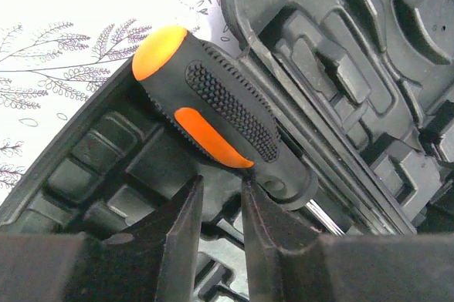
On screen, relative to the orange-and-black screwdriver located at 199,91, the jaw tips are lower.
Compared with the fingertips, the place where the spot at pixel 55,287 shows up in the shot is lower.
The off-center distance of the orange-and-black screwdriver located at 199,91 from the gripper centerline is 0.006 meters to the left.
